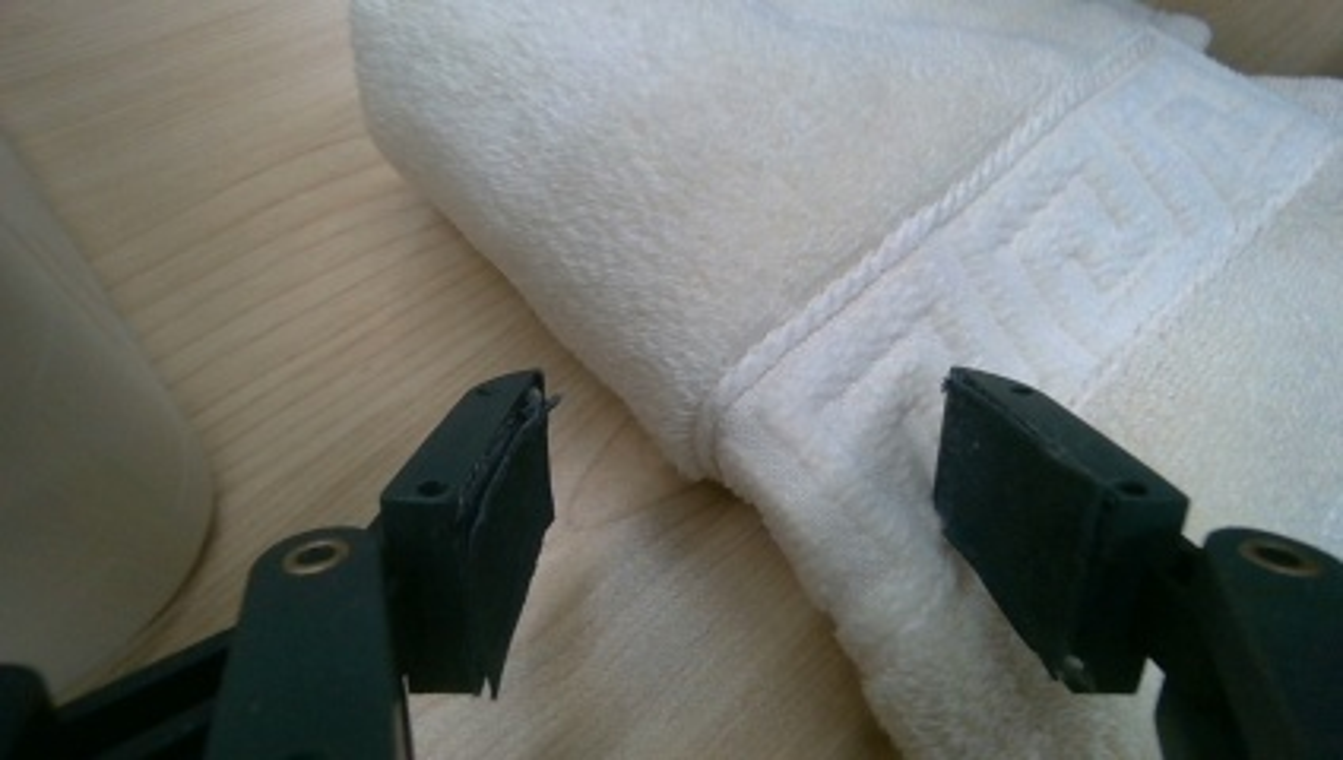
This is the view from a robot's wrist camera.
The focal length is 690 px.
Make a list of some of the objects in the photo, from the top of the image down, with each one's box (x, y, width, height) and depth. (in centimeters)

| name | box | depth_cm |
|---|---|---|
| white towel | [352, 0, 991, 757] | 11.3 |
| white cylindrical container | [0, 139, 212, 555] | 10.1 |

